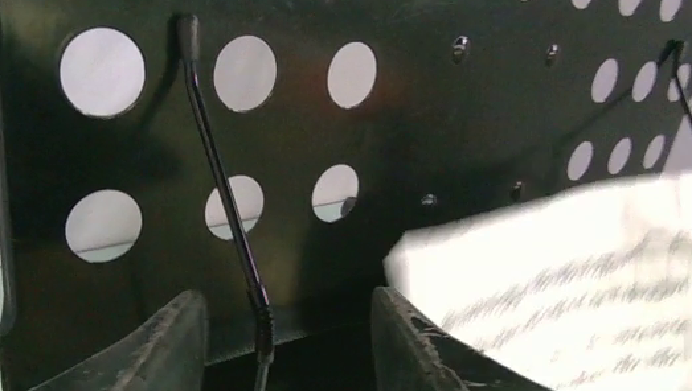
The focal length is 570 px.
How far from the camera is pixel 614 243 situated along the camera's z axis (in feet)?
0.960

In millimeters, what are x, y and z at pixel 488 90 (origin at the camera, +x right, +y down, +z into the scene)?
(59, -44, 249)

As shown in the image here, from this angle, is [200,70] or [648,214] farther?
[648,214]

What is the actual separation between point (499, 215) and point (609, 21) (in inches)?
4.38

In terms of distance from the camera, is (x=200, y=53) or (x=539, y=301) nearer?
(x=200, y=53)

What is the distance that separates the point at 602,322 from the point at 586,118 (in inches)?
4.13

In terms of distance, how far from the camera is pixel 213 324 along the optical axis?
0.619 ft

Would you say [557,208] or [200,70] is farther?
[557,208]

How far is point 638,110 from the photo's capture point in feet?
1.117

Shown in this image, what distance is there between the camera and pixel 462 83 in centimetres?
23.6

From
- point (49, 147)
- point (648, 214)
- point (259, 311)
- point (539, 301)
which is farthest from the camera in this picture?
point (648, 214)

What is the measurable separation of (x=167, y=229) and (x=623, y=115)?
270mm

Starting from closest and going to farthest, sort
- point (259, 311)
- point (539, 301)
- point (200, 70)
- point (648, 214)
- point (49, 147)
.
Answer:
point (49, 147)
point (200, 70)
point (259, 311)
point (539, 301)
point (648, 214)

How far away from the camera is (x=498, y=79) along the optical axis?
251mm

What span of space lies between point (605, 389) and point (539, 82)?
0.158m

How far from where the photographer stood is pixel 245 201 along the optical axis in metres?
0.183

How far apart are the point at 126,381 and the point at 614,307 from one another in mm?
272

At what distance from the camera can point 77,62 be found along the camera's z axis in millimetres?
135

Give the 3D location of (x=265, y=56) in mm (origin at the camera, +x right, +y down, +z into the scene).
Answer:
(-25, -42, 171)

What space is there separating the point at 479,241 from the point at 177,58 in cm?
15.5

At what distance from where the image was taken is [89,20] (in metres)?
0.134

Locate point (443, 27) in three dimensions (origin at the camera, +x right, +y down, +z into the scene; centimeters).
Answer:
(3.5, -6.2, 21.8)

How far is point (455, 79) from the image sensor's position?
0.233 metres
